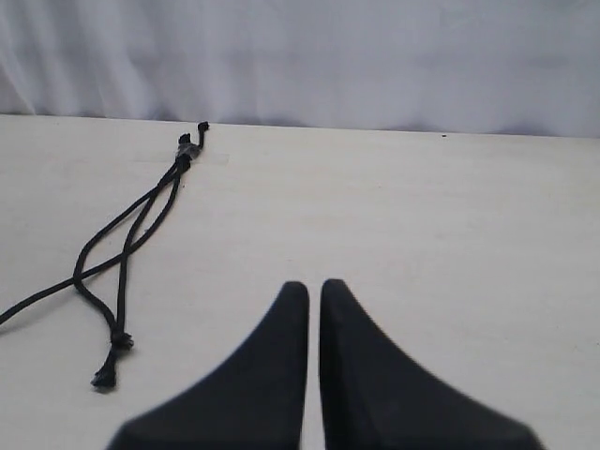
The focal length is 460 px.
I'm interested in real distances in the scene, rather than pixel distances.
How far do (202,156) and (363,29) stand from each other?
0.954ft

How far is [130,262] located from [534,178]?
1.712 ft

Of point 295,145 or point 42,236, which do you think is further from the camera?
point 295,145

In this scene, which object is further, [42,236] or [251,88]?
[251,88]

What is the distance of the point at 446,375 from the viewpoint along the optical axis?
389 millimetres

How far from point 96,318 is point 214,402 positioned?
0.429 meters

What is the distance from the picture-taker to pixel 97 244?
528mm

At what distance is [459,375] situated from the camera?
0.388m

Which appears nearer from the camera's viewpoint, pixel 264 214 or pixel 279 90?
pixel 264 214

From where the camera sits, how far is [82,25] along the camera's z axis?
2.282 feet

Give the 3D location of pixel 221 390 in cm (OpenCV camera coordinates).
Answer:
(-1.1, 2.6, 6.6)

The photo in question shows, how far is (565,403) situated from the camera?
1.205ft

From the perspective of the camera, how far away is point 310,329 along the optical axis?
42.7 centimetres

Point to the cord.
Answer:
[125,251]

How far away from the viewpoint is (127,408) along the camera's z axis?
0.371 metres

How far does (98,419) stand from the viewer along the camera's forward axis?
363 mm

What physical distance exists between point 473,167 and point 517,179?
0.187ft

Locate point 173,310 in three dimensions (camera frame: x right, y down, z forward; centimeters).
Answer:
(-12.1, 10.1, 45.0)
